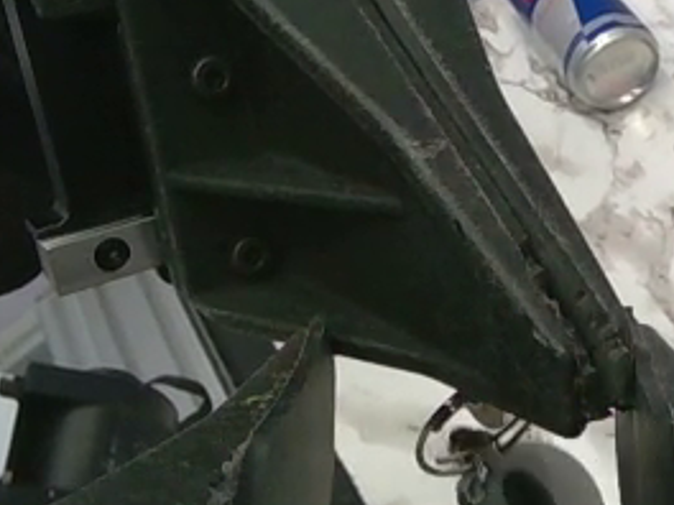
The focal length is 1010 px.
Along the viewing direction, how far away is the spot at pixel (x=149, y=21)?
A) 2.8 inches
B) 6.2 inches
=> B) 6.2 inches
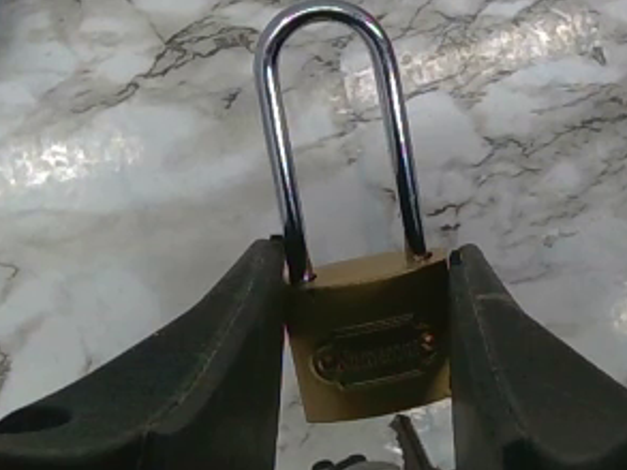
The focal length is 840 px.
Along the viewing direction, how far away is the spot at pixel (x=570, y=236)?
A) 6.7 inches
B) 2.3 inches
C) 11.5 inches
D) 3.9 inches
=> C) 11.5 inches
